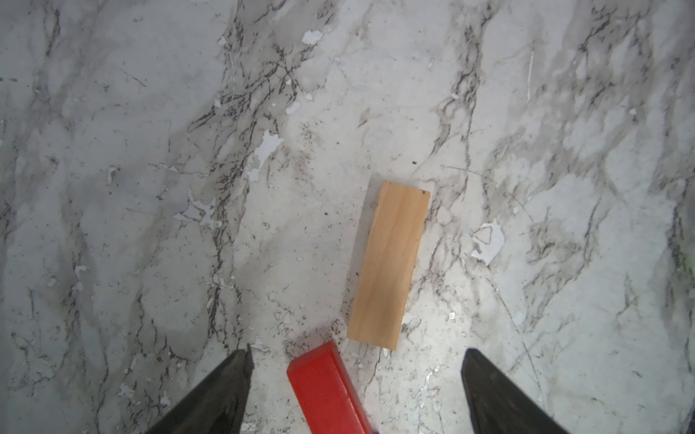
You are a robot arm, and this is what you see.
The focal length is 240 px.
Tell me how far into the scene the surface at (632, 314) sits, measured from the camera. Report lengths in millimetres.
155
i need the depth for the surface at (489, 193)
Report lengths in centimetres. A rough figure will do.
16
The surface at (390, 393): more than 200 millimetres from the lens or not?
no
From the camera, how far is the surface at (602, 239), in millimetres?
157
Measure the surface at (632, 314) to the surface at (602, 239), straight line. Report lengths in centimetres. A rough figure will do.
5
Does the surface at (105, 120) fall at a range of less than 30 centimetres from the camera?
yes
